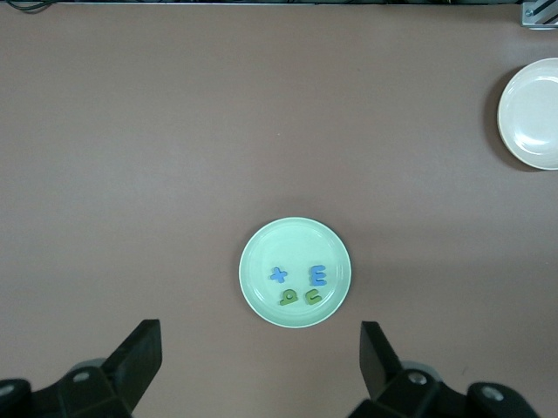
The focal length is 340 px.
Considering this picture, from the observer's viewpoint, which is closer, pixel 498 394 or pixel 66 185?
pixel 498 394

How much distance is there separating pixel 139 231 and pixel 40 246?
7.23 inches

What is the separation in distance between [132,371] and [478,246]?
66.5 cm

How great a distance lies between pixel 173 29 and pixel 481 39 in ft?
1.862

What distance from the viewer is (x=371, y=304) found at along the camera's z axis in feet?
2.077

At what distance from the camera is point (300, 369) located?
2.083 ft

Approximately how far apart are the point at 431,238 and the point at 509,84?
308 mm

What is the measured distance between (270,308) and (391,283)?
9.05 inches

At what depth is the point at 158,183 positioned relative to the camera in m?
0.617

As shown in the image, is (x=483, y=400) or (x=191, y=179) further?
(x=191, y=179)

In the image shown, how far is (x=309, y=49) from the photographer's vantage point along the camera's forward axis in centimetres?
61.4

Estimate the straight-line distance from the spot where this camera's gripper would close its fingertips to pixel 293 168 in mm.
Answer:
480

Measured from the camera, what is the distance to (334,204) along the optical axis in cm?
62.5

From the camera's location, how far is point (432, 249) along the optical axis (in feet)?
2.073

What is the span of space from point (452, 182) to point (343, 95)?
26.1 cm

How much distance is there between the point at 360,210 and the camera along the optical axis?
2.056 feet

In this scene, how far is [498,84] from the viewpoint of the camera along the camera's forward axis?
0.623 m

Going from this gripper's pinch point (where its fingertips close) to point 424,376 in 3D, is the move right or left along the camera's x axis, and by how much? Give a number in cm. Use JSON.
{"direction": "right", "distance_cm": 5.4}

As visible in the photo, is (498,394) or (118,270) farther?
(118,270)

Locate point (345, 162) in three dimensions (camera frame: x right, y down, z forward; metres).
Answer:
(0.118, -0.093, 0.623)

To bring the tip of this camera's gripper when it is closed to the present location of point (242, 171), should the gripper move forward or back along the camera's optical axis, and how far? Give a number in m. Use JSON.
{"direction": "forward", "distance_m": 0.455}

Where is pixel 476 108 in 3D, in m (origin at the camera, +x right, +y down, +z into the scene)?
(0.363, -0.195, 0.624)

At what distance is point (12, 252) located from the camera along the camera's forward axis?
61.6cm

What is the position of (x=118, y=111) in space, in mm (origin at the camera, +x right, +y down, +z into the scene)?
(-298, -185, 611)

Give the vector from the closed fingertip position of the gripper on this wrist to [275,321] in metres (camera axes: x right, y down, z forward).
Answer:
(-0.002, 0.135, 0.446)
